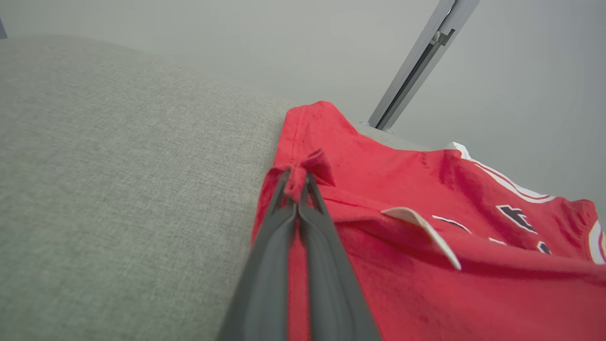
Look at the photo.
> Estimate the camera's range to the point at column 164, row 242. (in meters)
Roughly 0.118m.
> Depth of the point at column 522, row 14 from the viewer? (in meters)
I'd estimate 0.456m.
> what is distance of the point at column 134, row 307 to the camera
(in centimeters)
Approximately 9.5cm.
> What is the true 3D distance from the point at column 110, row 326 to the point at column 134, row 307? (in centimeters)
Around 1.0cm.
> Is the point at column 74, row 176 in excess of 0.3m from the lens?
No.
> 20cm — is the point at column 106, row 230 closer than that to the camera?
Yes.
